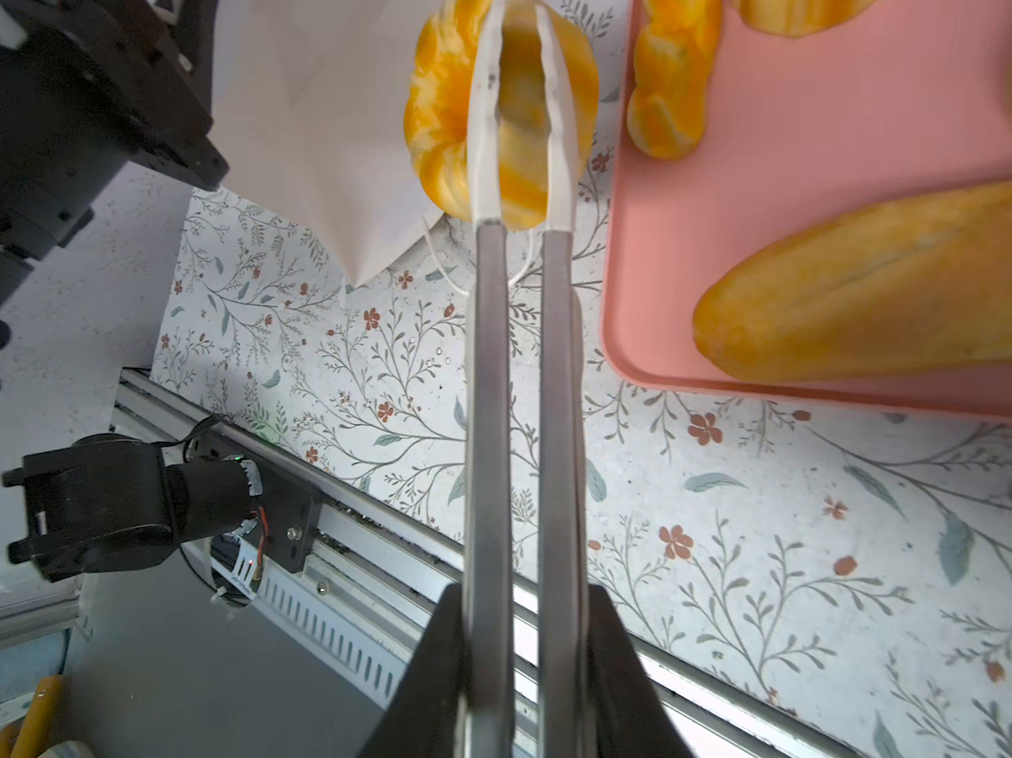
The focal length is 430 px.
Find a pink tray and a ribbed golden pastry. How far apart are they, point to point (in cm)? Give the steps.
Pink tray: pixel (860, 114), depth ~ 22.4 cm
Ribbed golden pastry: pixel (1000, 271), depth ~ 15.6 cm
Gap in the image plane ~ 9.1 cm
Depth gap = 22.4 - 15.6 = 6.8 cm
Distance = sqrt(gap in the image plane**2 + depth gap**2) = sqrt(9.1**2 + 6.8**2) = 11.4 cm
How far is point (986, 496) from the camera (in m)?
0.191
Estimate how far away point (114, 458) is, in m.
0.304
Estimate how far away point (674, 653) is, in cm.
24.0
